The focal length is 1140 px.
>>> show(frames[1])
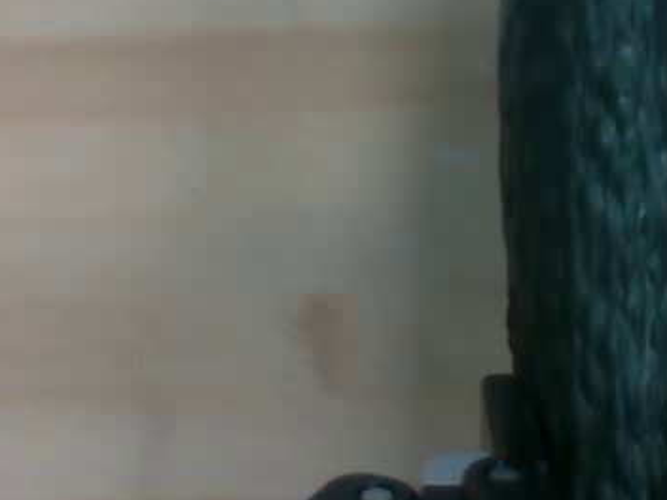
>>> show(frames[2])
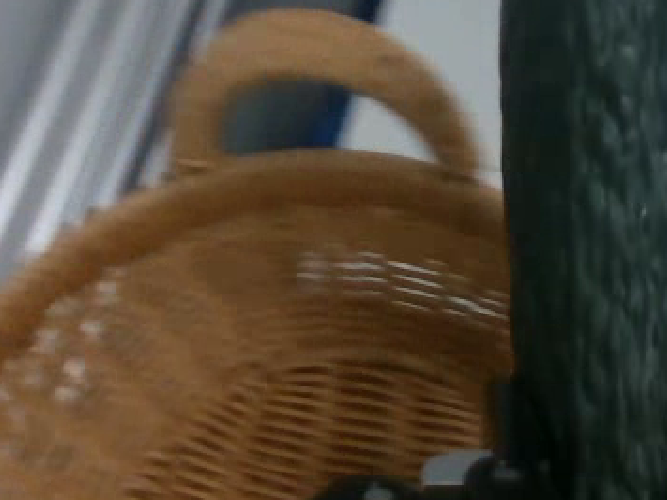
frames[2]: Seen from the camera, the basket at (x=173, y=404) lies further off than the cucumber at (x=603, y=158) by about 24 centimeters.
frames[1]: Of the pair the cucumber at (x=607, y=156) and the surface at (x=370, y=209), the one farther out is the surface at (x=370, y=209).
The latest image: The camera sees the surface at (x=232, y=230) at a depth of 38 centimeters.
